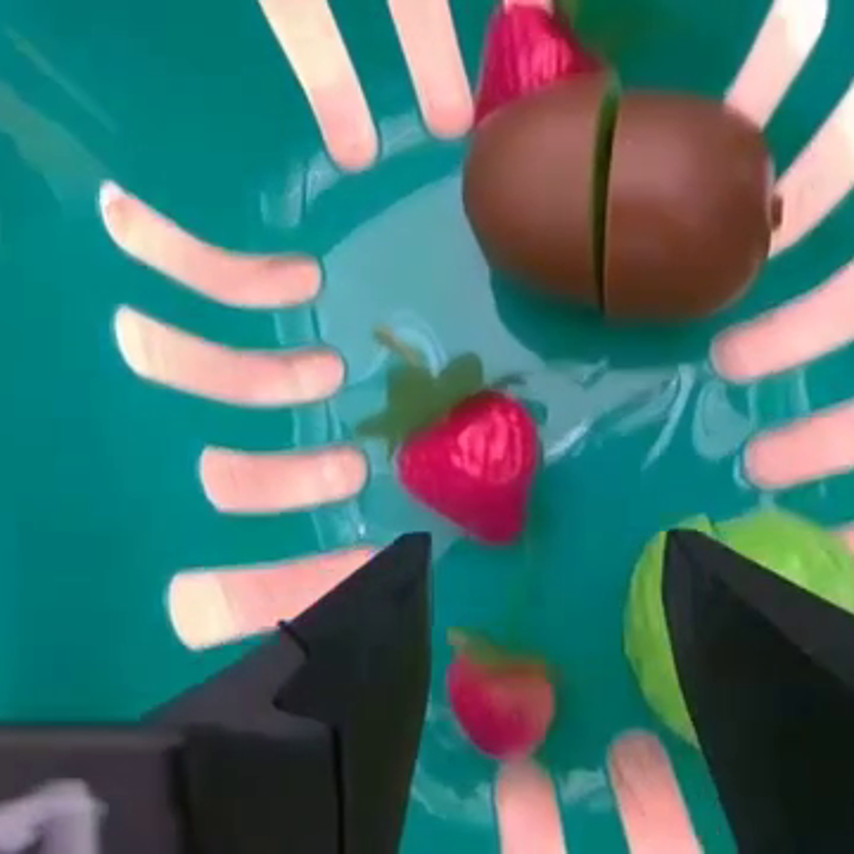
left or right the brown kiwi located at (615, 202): Right.
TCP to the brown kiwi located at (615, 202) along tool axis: 4.7 cm.
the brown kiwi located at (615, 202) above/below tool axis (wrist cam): 4.6 cm up.
